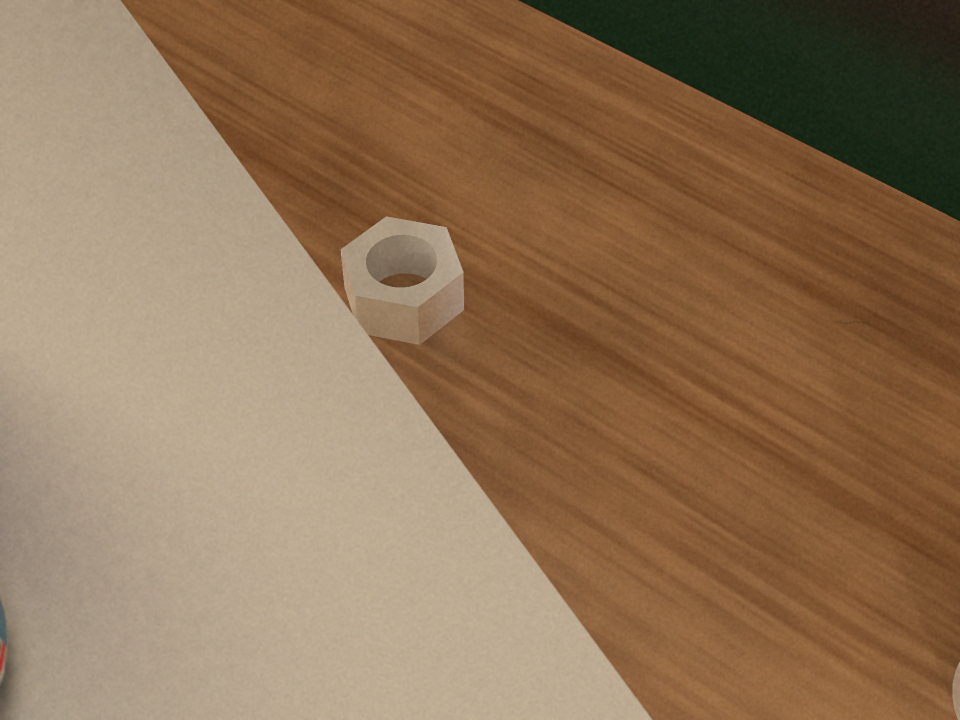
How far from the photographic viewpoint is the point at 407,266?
581 mm

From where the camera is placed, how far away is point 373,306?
0.552m

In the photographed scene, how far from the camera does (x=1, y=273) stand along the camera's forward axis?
34.3cm

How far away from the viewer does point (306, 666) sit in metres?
0.284

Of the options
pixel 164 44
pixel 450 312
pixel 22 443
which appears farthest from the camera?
pixel 164 44

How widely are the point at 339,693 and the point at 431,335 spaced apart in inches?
11.49

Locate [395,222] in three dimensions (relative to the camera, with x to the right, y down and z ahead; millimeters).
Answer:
(-30, -49, 572)

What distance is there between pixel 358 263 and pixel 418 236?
0.024 meters

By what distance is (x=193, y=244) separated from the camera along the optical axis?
0.348 metres

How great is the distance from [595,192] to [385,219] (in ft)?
0.284

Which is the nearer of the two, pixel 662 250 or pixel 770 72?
pixel 662 250

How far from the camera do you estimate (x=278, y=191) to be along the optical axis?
610 millimetres

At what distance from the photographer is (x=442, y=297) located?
1.823 feet

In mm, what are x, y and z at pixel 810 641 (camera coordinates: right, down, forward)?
(100, 86, 489)

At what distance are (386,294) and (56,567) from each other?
26.4cm

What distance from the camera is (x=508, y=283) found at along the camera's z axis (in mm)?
581

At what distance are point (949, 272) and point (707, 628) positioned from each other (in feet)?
0.580

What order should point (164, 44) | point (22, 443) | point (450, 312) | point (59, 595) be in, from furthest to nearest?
1. point (164, 44)
2. point (450, 312)
3. point (22, 443)
4. point (59, 595)

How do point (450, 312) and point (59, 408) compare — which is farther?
point (450, 312)

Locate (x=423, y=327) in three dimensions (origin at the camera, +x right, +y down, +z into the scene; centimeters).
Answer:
(-2.0, -1.1, 55.8)

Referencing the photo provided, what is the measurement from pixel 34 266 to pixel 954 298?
0.352 meters

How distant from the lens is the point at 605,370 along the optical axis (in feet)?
1.822
